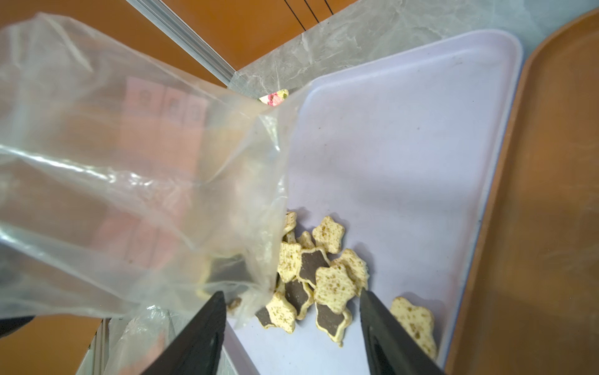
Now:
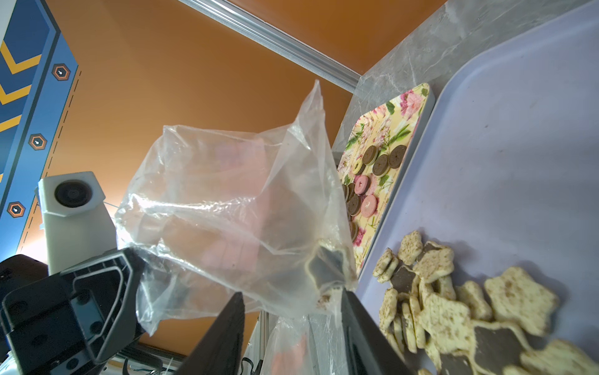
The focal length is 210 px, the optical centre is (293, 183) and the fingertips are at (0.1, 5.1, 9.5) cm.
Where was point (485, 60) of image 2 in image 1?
[321, 83]
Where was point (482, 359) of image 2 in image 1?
[303, 273]
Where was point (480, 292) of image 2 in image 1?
[309, 236]
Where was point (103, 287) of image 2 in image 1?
out of view
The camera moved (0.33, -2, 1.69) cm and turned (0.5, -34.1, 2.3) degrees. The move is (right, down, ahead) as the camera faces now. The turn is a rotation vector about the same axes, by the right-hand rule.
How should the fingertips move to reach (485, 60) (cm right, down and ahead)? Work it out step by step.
Match in image 1: (321, 83)
Lens distortion: small
With the camera's turn undone = (321, 83) rotated by (-0.5, 34.1, -2.3) degrees = (473, 50)
Parallax in x = 473 - 485 = -12 px
Pixels from centre = 473 - 293 = 180 px
Depth = (focal length * move right - pixels from centre * move ahead) / parallax = (210 * 0.33 - 180 * 1.69) / (-12) = (69.3 - 304.2) / (-12) = -234.9 / (-12) = 19.6 cm
Right of the camera ~ 18.1 cm
Down from the camera ~ -10.7 cm
Offset = (right, down, depth) - fingertips = (18.1, -10.7, 19.6) - (0.1, 5.1, 9.5) = (18.0, -15.8, 10.1) cm
Between the fingers? no
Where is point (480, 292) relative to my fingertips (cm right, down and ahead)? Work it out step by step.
Match in image 1: (309, 236)
Lens distortion: small
With the camera's turn undone = (309, 236) rotated by (-0.5, 34.1, -2.3) degrees = (463, 249)
Parallax in y = 249 - 292 = -43 px
Pixels from centre = 249 - 183 = 66 px
Depth = (focal length * move down - pixels from centre * move ahead) / parallax = (210 * (-2) - 66 * 1.69) / (-43) = (-420 - 111.54) / (-43) = -531.54 / (-43) = 12.4 cm
Right of the camera ~ 11.1 cm
Down from the camera ~ 6.1 cm
Offset = (right, down, depth) - fingertips = (11.1, 6.1, 12.4) - (0.1, 5.1, 9.5) = (11.0, 1.0, 2.9) cm
Between the fingers? no
